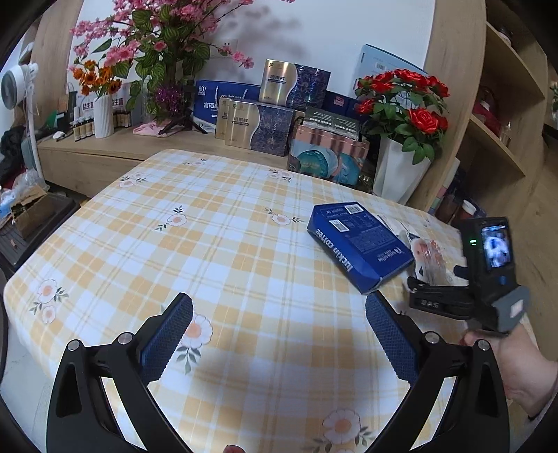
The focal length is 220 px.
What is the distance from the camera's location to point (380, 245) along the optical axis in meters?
0.291

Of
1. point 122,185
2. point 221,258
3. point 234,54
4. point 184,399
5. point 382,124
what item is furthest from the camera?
point 234,54

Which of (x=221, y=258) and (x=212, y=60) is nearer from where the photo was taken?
(x=221, y=258)

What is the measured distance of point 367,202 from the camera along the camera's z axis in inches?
19.47

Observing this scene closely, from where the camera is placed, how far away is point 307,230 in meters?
0.350

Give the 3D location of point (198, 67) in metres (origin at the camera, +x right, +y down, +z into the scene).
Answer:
(-0.337, -0.703, 0.676)

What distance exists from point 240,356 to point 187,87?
898 mm

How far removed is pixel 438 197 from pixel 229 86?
0.838 meters

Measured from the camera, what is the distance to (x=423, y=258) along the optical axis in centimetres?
29.0

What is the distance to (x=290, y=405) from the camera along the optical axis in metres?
0.144

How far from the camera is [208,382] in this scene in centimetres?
14.7

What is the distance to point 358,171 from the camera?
1.725 ft

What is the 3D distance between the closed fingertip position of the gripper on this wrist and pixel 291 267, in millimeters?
150

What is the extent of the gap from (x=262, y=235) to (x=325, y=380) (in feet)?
0.701

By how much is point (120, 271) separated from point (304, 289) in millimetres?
231

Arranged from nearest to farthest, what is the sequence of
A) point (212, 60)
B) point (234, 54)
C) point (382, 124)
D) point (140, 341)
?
point (140, 341)
point (382, 124)
point (234, 54)
point (212, 60)

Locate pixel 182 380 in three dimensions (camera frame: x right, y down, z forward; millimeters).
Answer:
(-83, 131, 142)

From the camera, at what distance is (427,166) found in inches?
19.27

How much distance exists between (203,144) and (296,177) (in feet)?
1.262

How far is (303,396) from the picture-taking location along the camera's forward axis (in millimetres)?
153

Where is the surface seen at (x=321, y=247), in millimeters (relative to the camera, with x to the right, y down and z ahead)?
(67, 24, 323)

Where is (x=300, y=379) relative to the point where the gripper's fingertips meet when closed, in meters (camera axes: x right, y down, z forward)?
(0.021, 0.104, 0.035)

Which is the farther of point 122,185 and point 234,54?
point 234,54

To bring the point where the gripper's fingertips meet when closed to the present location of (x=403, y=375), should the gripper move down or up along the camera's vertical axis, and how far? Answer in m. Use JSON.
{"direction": "down", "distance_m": 0.022}

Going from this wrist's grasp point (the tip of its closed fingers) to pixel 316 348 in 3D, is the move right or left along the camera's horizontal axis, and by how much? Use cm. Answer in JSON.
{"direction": "right", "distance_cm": 4.1}

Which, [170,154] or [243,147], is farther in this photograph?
[243,147]

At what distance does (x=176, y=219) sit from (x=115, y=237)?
0.333ft
